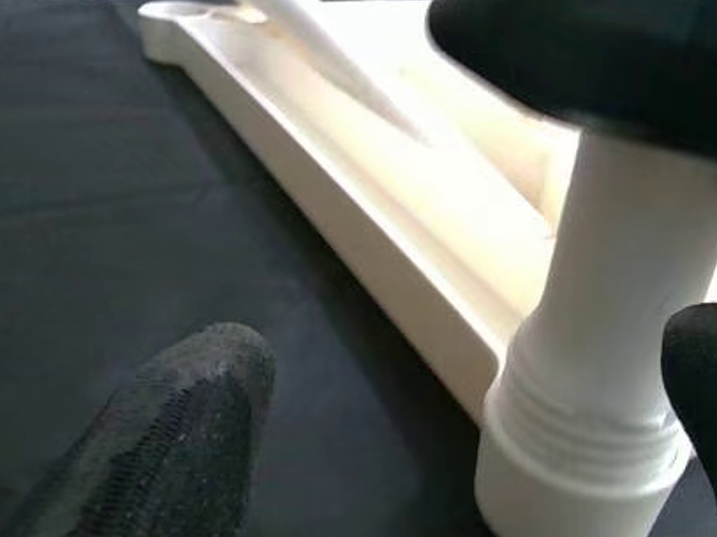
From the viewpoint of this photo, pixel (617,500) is seventeen centimetres away.
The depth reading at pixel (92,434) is seven centimetres.
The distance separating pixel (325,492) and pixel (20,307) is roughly fourteen centimetres.
